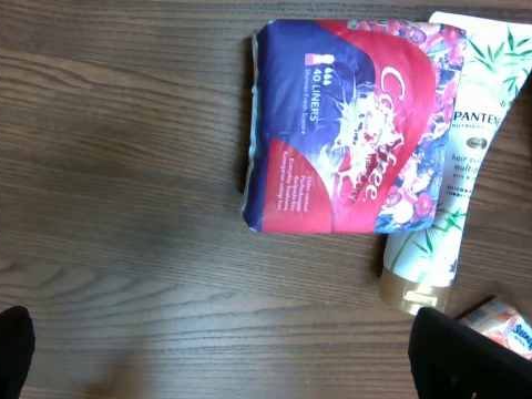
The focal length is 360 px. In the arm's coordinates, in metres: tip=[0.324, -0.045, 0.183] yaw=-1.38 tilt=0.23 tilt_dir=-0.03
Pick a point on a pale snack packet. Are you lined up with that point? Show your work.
Pale snack packet: pixel (495, 319)
Where the gripper would land: (201, 186)
Error right in the image ≈ 0.249 m
Error up in the image ≈ -0.111 m
Image right, in the arm's axes = (cos(yaw), sin(yaw)) = (cos(-1.38), sin(-1.38)) = (0.190, -0.982)
Image up, in the arm's axes = (-sin(yaw), cos(yaw)) = (0.982, 0.190)
Move = error right × image right + error up × image up = 0.249 × (0.190, -0.982) + (-0.111) × (0.982, 0.190) = (-0.062, -0.266) m
Target = tip + move = (0.324, -0.045) + (-0.062, -0.266) = (0.262, -0.311) m
Length of the move = √((-0.062)² + (-0.266)²) = 0.273 m
Lined up (within 0.02 m)? 0.273 ≥ 0.02, so no
